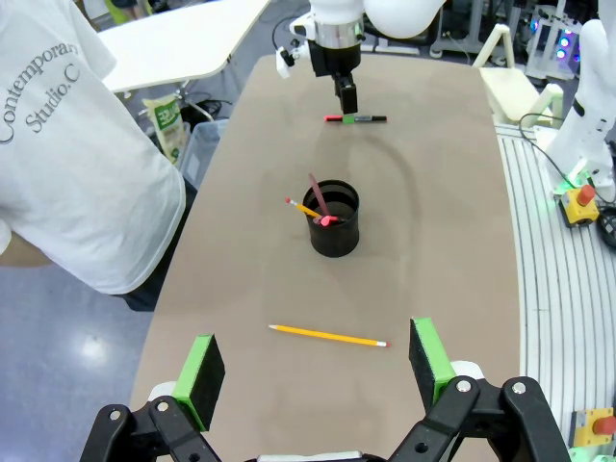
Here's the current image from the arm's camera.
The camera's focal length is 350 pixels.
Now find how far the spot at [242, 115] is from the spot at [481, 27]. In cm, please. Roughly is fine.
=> Roughly 247 centimeters.
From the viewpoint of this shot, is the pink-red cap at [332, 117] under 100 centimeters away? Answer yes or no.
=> yes
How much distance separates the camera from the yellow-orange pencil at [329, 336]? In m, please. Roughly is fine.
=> Its depth is about 0.50 meters.
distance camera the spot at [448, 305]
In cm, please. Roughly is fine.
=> Looks like 51 centimeters.
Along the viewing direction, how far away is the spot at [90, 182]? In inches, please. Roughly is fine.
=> About 20 inches.
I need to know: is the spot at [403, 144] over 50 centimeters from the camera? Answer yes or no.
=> yes
